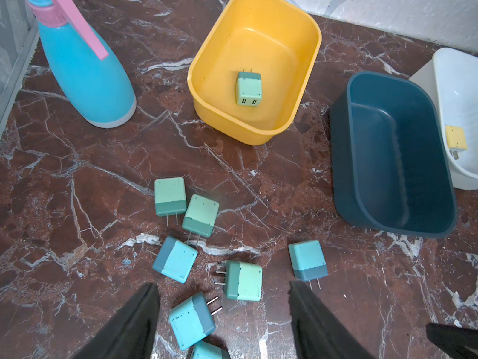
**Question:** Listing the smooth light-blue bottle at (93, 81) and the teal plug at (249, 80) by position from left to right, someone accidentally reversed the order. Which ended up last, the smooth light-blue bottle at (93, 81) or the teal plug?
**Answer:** the smooth light-blue bottle

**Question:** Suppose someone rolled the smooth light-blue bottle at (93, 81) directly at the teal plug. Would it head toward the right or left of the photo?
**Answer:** right

